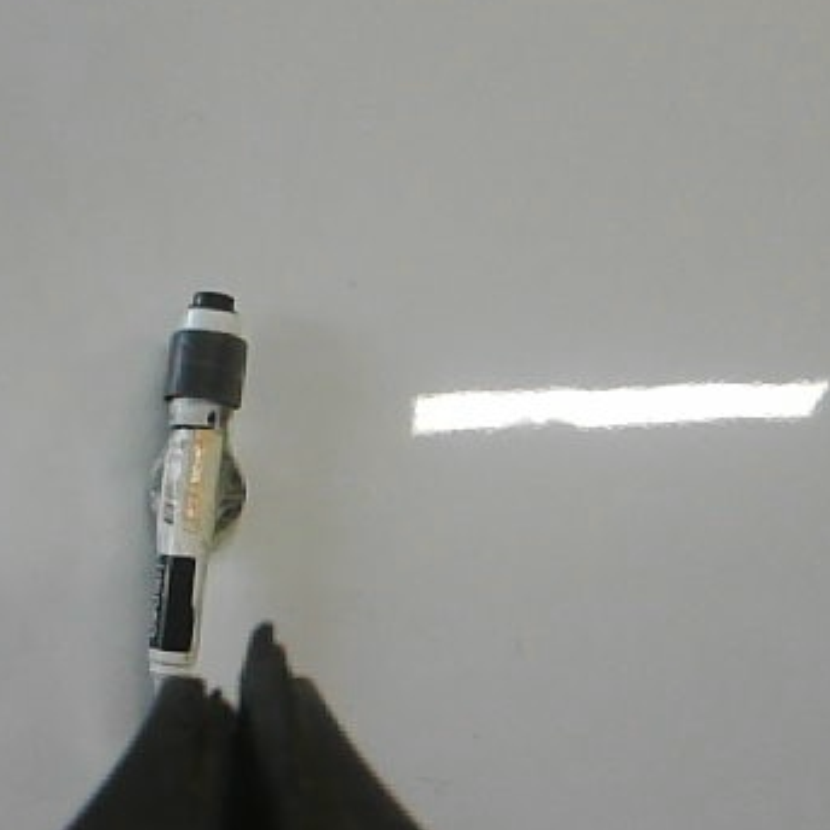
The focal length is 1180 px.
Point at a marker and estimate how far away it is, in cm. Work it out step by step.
Pixel: (206, 363)
Edges: (158, 484), (220, 490)
Size in the image = sqrt((220 - 158)^2 + (490 - 484)^2) = 62 px
Real size: about 1.9 cm
Distance from the camera = focal length * real size / size in the image = 1180 * 1.9 / 62 = 36.2 cm
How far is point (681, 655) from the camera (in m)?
0.366
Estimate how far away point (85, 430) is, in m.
0.386
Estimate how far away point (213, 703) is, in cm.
12.1
